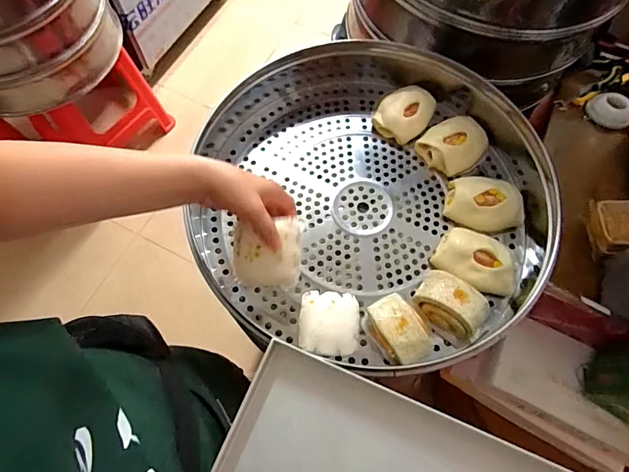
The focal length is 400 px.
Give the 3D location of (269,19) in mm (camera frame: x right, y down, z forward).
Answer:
(-205, -997, 1857)

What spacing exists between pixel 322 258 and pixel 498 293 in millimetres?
259

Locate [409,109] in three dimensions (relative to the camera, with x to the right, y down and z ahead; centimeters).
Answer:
(16.1, -21.5, 68.4)

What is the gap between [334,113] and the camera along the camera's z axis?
2.354ft

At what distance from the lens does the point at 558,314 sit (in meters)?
0.724

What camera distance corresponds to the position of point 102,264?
1410mm

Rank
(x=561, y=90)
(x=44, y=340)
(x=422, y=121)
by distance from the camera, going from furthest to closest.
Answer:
1. (x=561, y=90)
2. (x=422, y=121)
3. (x=44, y=340)

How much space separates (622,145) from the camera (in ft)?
2.866

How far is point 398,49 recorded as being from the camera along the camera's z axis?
2.224 ft

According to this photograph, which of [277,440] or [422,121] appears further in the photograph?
[422,121]

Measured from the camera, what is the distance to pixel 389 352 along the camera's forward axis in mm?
541

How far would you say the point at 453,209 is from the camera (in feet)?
2.071

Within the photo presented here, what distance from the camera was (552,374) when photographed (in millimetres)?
766

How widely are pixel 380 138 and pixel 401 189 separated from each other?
101mm

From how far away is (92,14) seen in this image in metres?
1.031

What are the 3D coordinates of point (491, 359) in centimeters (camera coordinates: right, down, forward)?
(34.4, 23.9, 78.3)

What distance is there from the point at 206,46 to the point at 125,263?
105.7 centimetres

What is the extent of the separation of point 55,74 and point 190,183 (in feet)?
2.974

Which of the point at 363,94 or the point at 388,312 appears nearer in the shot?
the point at 388,312

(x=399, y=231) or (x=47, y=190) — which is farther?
(x=399, y=231)

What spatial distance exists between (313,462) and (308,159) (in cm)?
44.9

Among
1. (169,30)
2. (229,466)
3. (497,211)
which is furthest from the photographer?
(169,30)

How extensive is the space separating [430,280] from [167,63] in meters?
1.629
